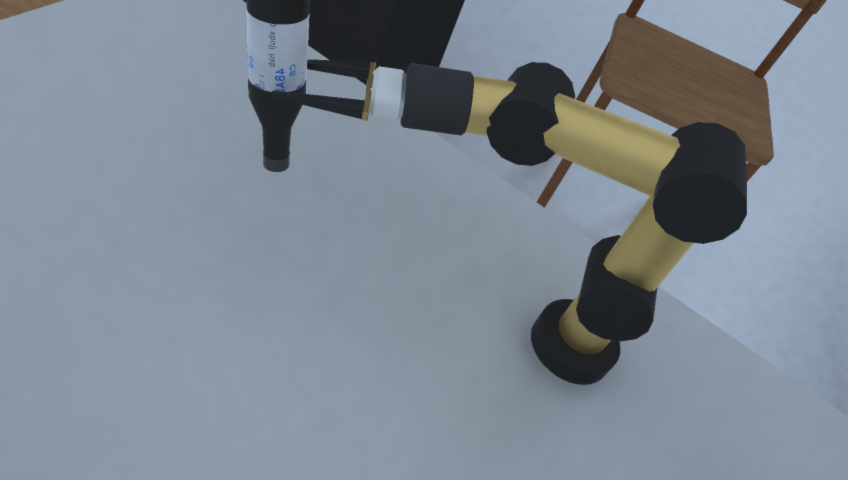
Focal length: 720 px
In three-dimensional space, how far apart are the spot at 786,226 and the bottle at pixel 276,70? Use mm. 2097 mm
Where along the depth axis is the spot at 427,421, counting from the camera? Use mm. 744 mm
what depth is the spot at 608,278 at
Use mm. 742 mm
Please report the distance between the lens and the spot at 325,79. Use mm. 1075 mm
